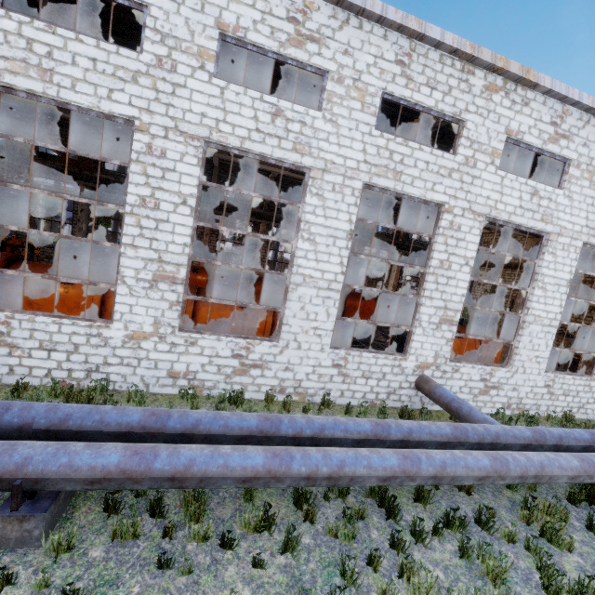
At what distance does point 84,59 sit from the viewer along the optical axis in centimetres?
676

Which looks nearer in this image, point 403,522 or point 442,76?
point 403,522

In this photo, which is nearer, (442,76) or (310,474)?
(310,474)

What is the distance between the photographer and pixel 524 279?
1187 centimetres

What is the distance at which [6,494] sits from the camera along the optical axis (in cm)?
461

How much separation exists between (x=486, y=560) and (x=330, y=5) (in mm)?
12314

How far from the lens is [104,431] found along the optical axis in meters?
4.88

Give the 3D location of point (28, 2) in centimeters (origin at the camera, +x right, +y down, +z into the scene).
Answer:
(-898, -984, 992)

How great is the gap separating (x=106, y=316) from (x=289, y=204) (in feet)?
24.5

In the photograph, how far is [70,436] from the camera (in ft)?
15.7

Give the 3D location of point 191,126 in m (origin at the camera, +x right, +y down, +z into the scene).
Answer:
(-2.67, -4.28, 7.47)

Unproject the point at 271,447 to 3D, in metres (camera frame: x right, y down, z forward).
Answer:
(-0.43, 2.46, 4.88)

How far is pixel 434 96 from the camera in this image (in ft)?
28.8

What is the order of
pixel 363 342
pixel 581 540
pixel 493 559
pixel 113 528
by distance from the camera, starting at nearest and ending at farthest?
1. pixel 113 528
2. pixel 493 559
3. pixel 581 540
4. pixel 363 342

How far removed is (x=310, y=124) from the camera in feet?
26.6

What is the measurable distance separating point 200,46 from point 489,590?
12.1 metres

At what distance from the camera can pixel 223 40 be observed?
7.43m

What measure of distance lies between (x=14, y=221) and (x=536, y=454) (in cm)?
3123

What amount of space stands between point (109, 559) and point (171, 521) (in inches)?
31.6

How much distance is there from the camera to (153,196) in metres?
7.54

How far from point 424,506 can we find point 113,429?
19.6 feet

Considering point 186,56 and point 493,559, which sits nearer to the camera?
point 493,559

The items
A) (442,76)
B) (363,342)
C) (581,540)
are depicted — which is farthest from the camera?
(363,342)
